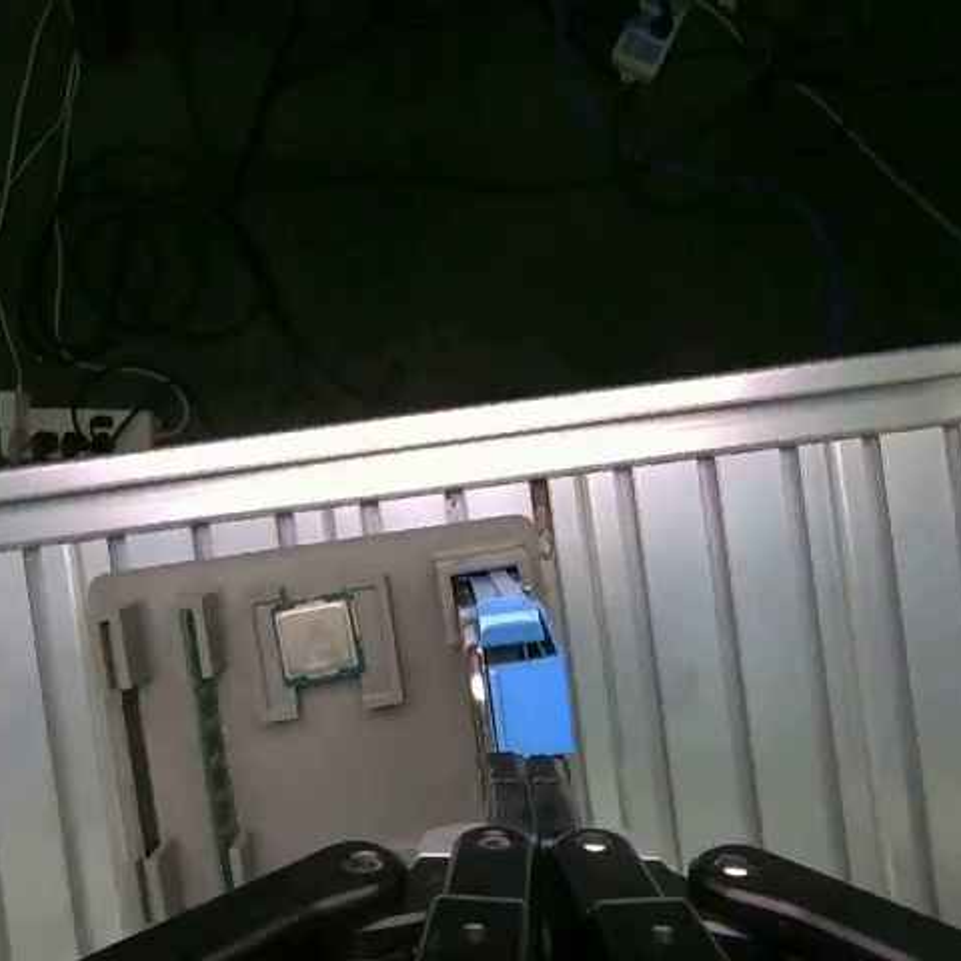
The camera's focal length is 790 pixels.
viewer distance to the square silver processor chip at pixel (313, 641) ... 34.9 centimetres
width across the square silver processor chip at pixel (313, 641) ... 3.4 centimetres
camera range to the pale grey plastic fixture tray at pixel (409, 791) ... 36.0 centimetres
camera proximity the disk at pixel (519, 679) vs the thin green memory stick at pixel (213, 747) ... the disk
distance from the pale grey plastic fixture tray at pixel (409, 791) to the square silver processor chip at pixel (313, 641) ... 8.3 centimetres
